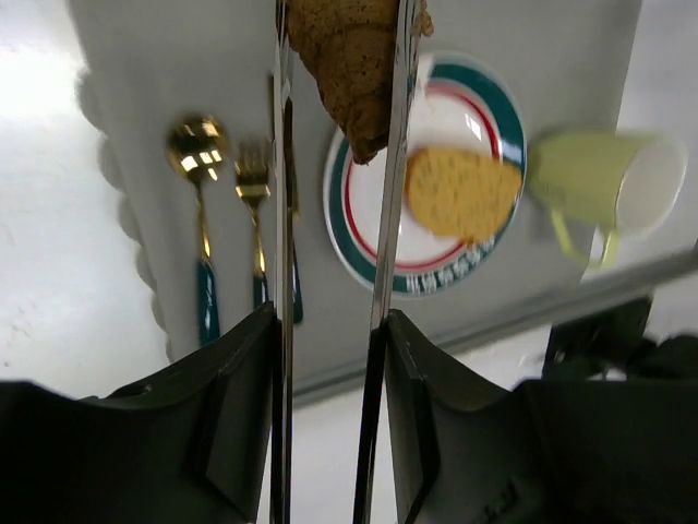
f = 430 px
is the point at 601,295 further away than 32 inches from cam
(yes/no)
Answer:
no
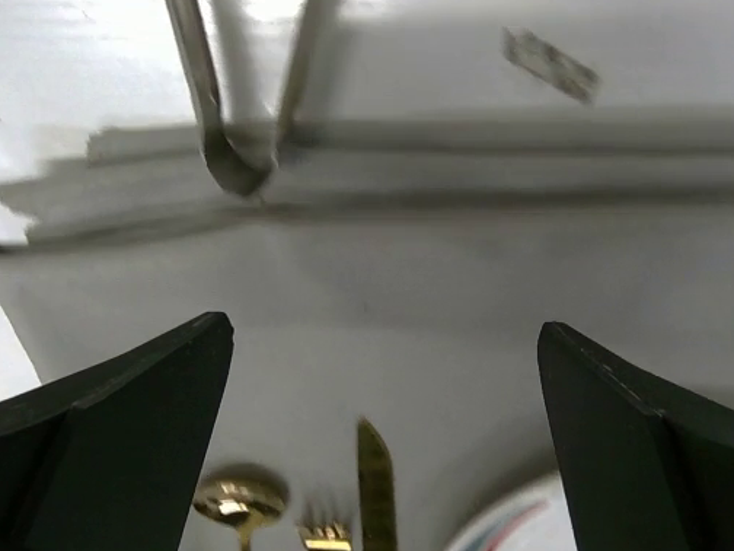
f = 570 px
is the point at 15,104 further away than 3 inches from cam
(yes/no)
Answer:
yes
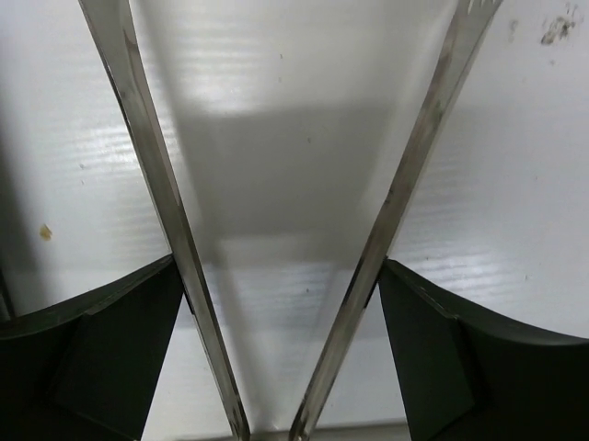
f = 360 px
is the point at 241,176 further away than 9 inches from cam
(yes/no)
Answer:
no
